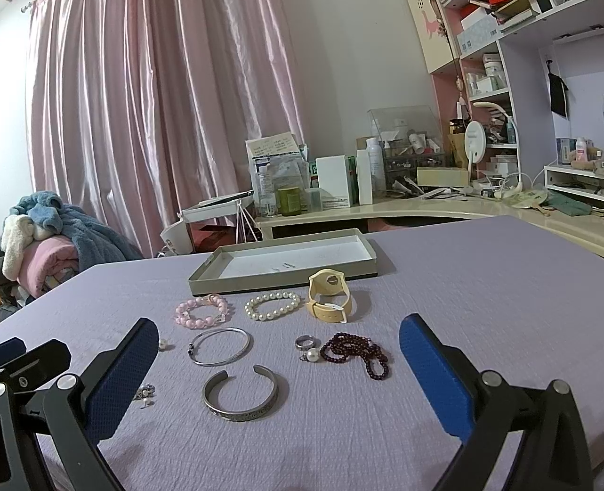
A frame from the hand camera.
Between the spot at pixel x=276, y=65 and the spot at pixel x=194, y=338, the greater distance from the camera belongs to the spot at pixel x=276, y=65.
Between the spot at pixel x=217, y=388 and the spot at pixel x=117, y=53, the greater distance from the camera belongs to the spot at pixel x=117, y=53.
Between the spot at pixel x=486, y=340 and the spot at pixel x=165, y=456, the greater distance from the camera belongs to the spot at pixel x=486, y=340.
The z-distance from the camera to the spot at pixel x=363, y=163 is 1003 millimetres.
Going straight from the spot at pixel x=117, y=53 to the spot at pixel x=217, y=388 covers 1671 millimetres.
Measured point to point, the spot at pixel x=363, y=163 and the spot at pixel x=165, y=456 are 1011 millimetres apart.
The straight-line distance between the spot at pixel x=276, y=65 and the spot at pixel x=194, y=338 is 1247 millimetres.
